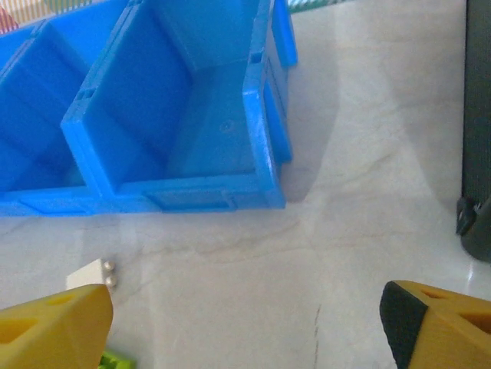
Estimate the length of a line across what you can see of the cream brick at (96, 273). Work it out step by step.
Actual span ≈ 4.1 cm
Opposite edges: (69, 274), (112, 273)
Span in pixels = √((112 - 69)² + (274 - 273)²) = 43 px
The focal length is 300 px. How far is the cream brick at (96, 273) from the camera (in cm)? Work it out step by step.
Depth = focal length · actual span / span in pixels = 300 · 4.1 / 43 = 28.6 cm
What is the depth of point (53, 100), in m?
0.375
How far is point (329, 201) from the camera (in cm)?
25.0
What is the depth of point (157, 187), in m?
0.245
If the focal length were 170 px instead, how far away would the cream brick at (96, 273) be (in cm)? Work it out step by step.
Depth = focal length · actual span / span in pixels = 170 · 4.1 / 43 = 16.2 cm
